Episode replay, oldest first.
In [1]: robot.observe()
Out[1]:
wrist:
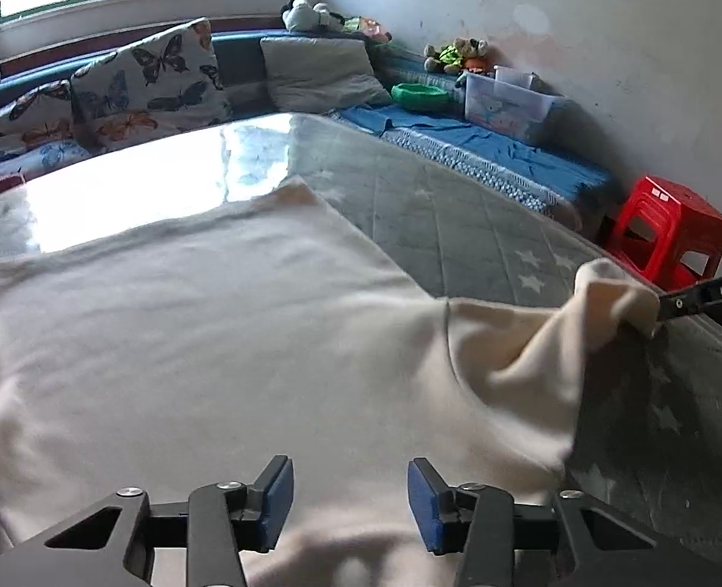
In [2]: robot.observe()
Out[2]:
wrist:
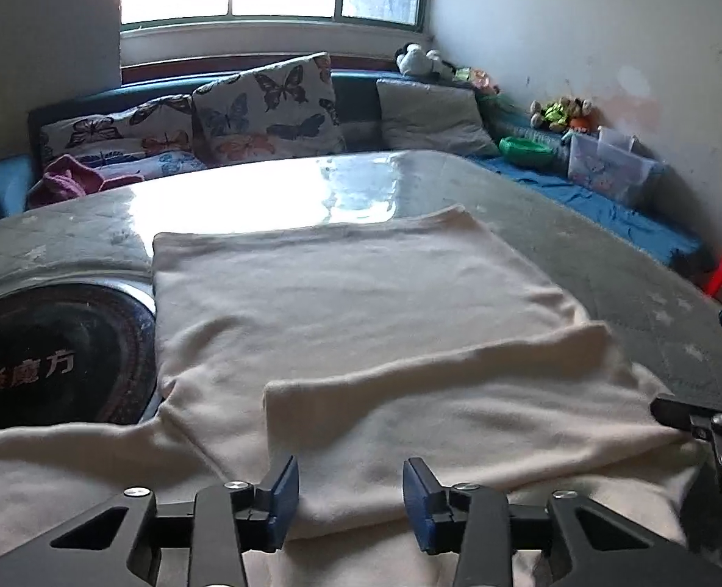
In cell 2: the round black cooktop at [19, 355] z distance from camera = 0.23 m.
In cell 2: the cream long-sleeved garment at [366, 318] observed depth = 0.28 m.
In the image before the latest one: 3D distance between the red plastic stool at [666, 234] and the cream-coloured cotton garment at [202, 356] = 1.42 m.
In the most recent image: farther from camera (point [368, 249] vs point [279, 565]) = Point [368, 249].
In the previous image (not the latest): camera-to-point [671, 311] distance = 0.24 m.
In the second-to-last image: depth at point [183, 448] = 0.18 m.
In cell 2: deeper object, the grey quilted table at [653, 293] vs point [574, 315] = The grey quilted table at [653, 293].
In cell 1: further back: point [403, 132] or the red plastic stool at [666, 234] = Point [403, 132].
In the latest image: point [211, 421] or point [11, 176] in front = Point [211, 421].
